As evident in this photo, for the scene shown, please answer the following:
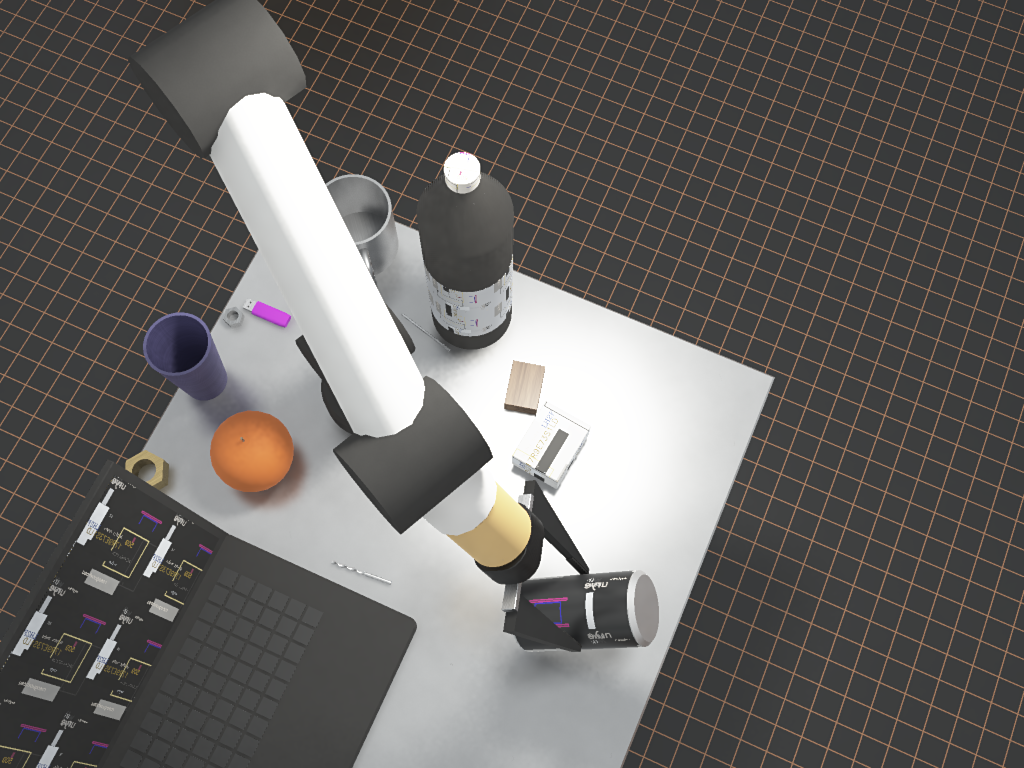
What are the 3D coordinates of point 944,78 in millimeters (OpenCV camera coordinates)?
(819, -579, 2073)

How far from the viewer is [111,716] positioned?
1.030 metres

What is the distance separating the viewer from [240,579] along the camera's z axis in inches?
43.19

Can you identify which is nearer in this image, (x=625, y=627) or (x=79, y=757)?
(x=625, y=627)

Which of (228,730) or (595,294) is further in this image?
(595,294)

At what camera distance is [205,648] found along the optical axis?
1.075m

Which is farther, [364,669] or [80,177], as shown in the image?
[80,177]

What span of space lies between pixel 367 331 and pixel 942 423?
1395mm

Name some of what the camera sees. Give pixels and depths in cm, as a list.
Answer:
- nut (232, 312): 119.9 cm
- plug (267, 312): 119.6 cm

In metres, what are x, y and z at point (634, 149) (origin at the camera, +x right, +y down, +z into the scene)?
(0.226, -0.432, 2.018)

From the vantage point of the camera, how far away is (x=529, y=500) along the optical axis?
2.987 ft

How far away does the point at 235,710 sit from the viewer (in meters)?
1.056

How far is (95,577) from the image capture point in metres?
0.960

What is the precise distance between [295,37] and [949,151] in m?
1.246

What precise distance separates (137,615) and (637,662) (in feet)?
1.583

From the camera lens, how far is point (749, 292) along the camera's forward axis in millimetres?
1927

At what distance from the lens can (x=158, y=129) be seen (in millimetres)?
2024

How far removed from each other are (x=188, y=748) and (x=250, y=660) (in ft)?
0.319
